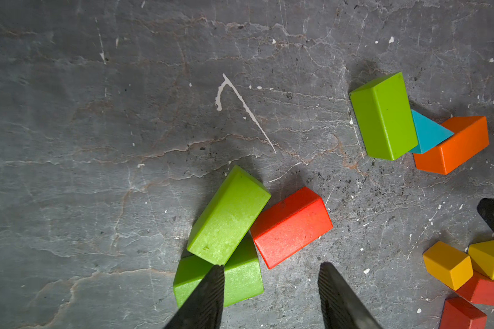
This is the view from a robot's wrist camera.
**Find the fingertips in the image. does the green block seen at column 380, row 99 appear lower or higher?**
higher

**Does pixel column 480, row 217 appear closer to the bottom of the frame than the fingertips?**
nope

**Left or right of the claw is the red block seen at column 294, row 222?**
right

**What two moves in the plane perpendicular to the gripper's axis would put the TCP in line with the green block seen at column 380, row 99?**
right by 3.2 in, up by 2.5 in

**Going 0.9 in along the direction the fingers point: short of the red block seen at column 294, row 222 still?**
yep

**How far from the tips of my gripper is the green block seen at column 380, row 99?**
about 5.5 in

